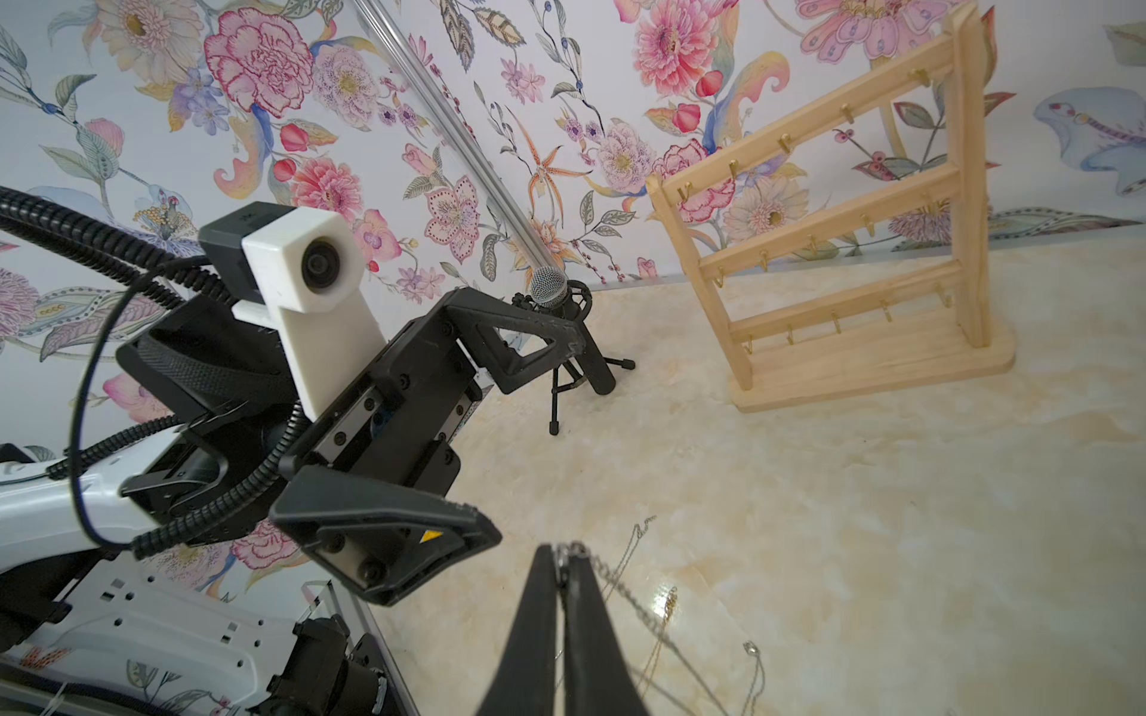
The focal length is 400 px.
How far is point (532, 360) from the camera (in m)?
0.23
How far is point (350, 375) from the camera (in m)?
0.18
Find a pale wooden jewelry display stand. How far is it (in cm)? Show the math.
Pixel: (921, 349)
Edge pixels: (814, 101), (860, 394)
Apparent size = √((860 - 814)² + (394 - 101)²) = 297 px
True size ≈ 27.0 cm
Distance = focal length × true size / apparent size = 400 × 27.0 / 297 = 36.4 cm
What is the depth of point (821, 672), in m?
0.30
